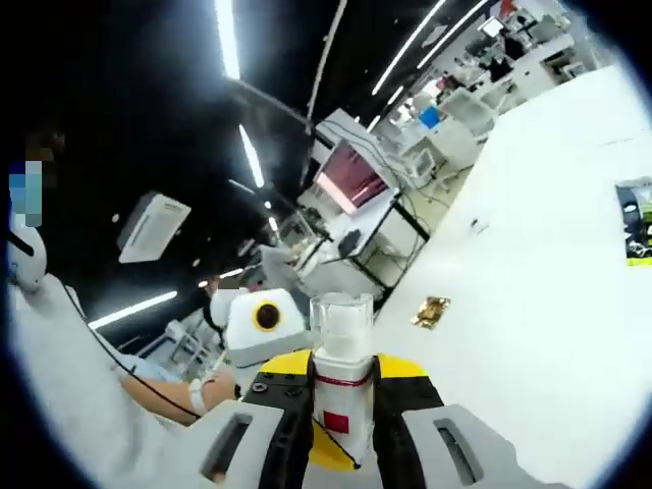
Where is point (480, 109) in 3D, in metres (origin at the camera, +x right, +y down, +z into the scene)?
(1.128, -1.168, 1.147)

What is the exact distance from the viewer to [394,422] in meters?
0.053

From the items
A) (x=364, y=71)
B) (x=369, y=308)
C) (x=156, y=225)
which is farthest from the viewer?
(x=364, y=71)

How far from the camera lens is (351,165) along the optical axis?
0.659 m

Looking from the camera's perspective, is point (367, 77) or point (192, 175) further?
point (367, 77)

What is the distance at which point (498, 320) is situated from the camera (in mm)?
217

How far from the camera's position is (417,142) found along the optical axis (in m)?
2.592

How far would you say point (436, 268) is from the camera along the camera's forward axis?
431 mm

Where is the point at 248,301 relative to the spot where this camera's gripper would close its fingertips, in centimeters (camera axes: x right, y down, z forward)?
(-8.8, -1.7, 4.0)

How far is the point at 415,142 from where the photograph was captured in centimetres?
265.7

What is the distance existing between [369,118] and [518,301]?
5.613 m

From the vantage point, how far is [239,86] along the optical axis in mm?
408

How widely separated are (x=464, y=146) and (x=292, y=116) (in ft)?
7.558

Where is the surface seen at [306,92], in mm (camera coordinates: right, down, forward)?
(-561, -2758, 2845)

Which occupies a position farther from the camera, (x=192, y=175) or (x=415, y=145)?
(x=415, y=145)

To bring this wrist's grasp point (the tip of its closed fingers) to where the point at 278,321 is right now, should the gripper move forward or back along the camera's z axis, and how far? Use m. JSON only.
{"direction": "forward", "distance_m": 0.046}

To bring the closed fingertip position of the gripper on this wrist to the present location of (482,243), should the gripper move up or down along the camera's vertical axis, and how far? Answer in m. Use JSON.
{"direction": "up", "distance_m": 0.077}

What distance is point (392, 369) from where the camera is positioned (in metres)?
0.085

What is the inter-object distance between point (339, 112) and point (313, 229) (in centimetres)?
405.9

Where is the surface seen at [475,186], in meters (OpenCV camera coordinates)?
(0.385, -0.194, 0.501)

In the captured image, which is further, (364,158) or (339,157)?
(339,157)

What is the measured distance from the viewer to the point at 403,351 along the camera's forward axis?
331 millimetres

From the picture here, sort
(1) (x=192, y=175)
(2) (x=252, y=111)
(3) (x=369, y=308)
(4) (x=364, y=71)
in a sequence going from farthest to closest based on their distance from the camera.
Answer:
(4) (x=364, y=71)
(1) (x=192, y=175)
(2) (x=252, y=111)
(3) (x=369, y=308)

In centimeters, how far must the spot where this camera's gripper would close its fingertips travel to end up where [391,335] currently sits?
29.9

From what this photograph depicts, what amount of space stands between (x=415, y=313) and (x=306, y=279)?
1.396 meters

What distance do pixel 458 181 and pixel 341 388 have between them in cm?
280.2

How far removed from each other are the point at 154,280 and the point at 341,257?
13.463 ft
